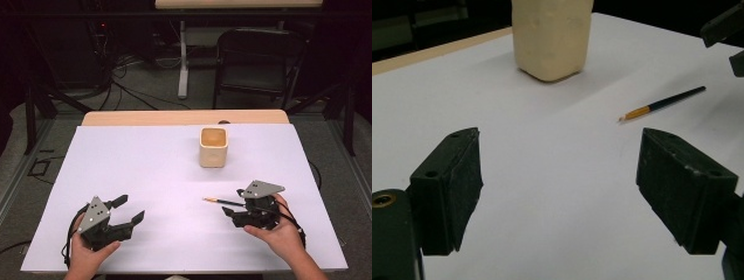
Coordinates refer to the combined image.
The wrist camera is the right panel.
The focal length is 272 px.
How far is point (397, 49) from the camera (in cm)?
163.8
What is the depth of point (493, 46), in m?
0.464
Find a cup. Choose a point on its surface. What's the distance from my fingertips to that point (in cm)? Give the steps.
Where the fingertips would meet: pixel (565, 152), depth ≈ 11.2 cm
Cup: pixel (552, 35), depth ≈ 31.5 cm
Forward = object depth - fingertip depth = 31.5 - 11.2 = 20.3 cm
Right of the fingertips ≈ 0.2 cm
Down from the fingertips ≈ -13.2 cm
Total distance = sqrt(forward^2 + right^2 + down^2) = sqrt(20.3^2 + 0.2^2 + (-13.2)^2) = 24.2 cm
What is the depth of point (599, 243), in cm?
18.7
